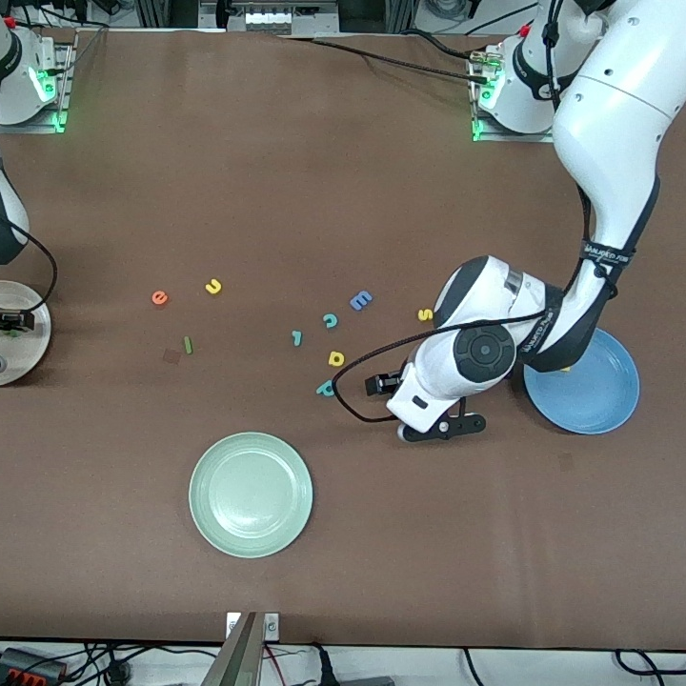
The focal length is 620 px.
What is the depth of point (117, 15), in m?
2.253
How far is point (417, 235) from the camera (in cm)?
119.1
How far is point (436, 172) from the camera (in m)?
1.238
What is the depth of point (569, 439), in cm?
105.9
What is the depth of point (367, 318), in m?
1.137
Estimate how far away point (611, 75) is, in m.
0.627
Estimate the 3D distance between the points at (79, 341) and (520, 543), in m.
0.817
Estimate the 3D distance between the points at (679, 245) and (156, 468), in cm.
106.0
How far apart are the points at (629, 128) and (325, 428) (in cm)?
62.8
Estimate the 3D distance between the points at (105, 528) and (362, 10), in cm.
219.5
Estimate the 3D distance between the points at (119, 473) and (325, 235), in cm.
57.4
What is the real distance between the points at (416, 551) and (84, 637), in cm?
54.1
